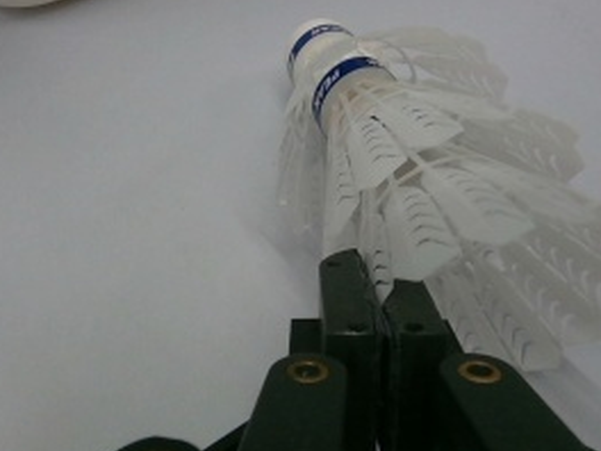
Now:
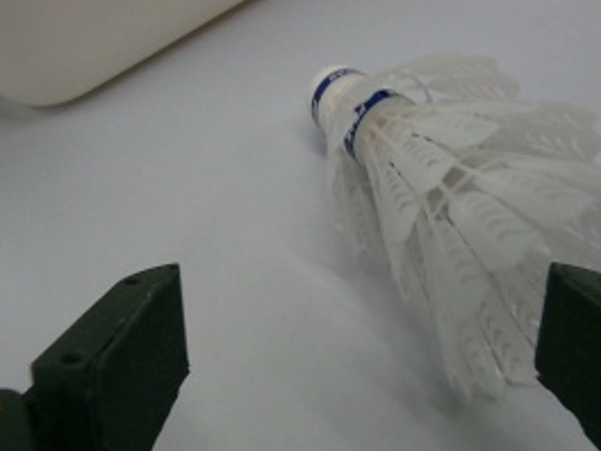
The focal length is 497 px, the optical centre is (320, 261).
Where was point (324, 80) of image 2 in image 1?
[306, 34]
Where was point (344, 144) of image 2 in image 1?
[312, 110]
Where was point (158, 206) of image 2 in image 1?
[108, 142]
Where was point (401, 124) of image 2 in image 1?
[369, 101]
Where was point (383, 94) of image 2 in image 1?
[363, 62]
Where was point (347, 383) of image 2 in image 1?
[258, 370]
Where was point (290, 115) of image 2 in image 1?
[270, 67]
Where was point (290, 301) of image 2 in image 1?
[221, 272]
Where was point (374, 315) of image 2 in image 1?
[304, 302]
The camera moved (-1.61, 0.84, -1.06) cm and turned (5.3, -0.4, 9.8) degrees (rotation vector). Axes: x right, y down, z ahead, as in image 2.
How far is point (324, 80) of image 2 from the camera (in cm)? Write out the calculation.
In image 1: (306, 34)
Lens distortion: small
Corrected for the turn = (306, 34) rotated by (-5.3, 0.4, -9.8) degrees = (277, 92)
Shift in x = 277 - 324 = -47 px
Pixels from centre = 277 - 320 = -43 px
Depth = (focal length × move right - pixels from centre × move ahead) / shift = (497 × (-1.61) - (-43) × (-1.06)) / (-47) = (-800.17 - 45.58) / (-47) = -845.75 / (-47) = 18.0 cm
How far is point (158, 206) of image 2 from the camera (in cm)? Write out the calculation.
In image 1: (108, 142)
Lens distortion: small
Corrected for the turn = (108, 142) rotated by (-5.3, 0.4, -9.8) degrees = (102, 226)
Shift in x = 102 - 158 = -56 px
Pixels from centre = 102 - 320 = -218 px
Depth = (focal length × move right - pixels from centre × move ahead) / shift = (497 × (-1.61) - (-218) × (-1.06)) / (-56) = (-800.17 - 231.08) / (-56) = -1031.25 / (-56) = 18.4 cm
